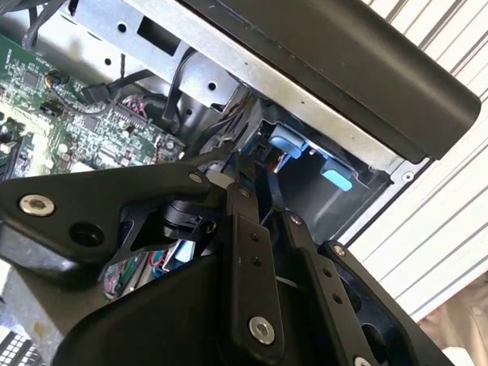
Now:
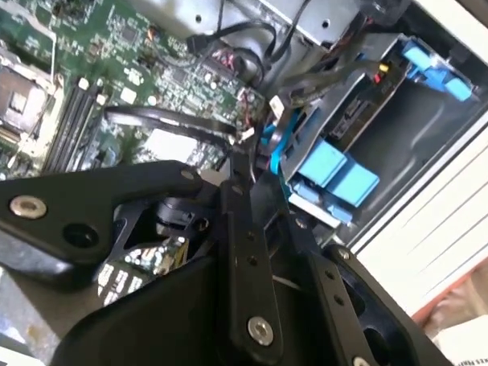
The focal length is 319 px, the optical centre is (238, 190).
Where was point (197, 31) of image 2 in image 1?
[106, 75]
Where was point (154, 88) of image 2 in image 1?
[66, 134]
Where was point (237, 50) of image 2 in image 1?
[147, 97]
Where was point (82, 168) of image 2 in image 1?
out of view
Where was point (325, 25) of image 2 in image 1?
[212, 87]
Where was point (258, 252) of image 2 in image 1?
on the gripper
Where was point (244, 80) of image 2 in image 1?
[161, 126]
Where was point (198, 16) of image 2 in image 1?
[107, 59]
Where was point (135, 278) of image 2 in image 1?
hidden
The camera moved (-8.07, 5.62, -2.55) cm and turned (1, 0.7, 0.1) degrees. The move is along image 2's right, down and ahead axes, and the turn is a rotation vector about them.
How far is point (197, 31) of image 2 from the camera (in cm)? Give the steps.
In image 1: (106, 75)
Lens distortion: small
With the camera's turn undone = (106, 75) rotated by (-1, -0.7, -0.1) degrees = (102, 81)
Parallax in x = 102 - 197 = -95 px
Pixels from centre = 102 - 238 = -136 px
Depth = (focal length · move right - pixels from centre · move ahead) / parallax = (319 · (-8.07) - (-136) · (-2.55)) / (-95) = (-2574.33 - 346.8) / (-95) = -2921.13 / (-95) = 30.7 cm
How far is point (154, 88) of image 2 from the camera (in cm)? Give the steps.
In image 1: (66, 134)
Lens distortion: small
With the camera's turn undone = (66, 134) rotated by (-1, -0.7, -0.1) degrees = (61, 140)
Parallax in x = 61 - 154 = -93 px
Pixels from centre = 61 - 238 = -177 px
Depth = (focal length · move right - pixels from centre · move ahead) / parallax = (319 · (-8.07) - (-177) · (-2.55)) / (-93) = (-2574.33 - 451.35) / (-93) = -3025.68 / (-93) = 32.5 cm
